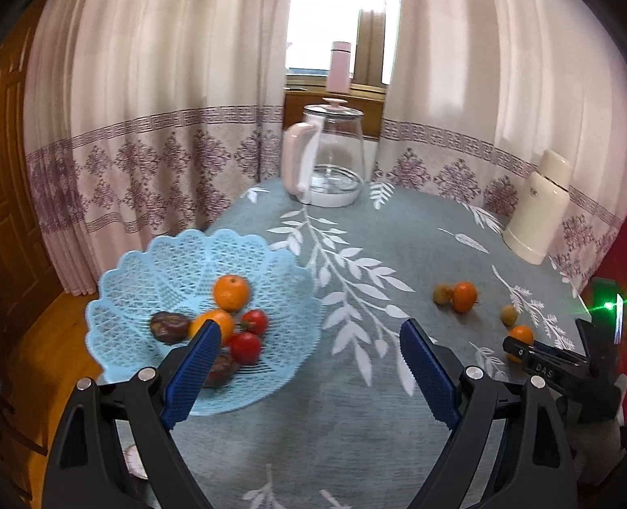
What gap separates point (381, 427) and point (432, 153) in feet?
2.111

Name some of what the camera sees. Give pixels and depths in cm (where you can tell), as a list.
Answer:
- cream thermos (539,208)
- glass kettle (327,160)
- pink bottle (338,67): 53.0 cm
- light-blue lattice basket (142,274): 22.4 cm

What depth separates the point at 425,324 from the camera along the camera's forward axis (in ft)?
0.866

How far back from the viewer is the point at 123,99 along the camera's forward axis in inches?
21.91

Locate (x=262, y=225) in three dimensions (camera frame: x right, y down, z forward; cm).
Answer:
(-8.1, -4.6, 39.0)

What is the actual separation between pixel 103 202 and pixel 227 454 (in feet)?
3.825

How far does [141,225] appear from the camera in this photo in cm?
83.3

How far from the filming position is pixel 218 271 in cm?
27.7

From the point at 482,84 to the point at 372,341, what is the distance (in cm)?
67.8

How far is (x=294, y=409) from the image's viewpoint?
0.176m

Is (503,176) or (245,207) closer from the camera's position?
(245,207)

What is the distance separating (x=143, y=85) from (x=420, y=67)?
2.480 feet

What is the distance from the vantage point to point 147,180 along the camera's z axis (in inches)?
24.98

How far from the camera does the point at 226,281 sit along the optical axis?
0.243 metres

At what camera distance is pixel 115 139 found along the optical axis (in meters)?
0.616

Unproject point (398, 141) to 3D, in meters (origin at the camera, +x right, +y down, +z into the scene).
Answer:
(0.210, -0.279, 0.548)

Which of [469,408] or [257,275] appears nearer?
[469,408]

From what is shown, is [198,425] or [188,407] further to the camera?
[198,425]
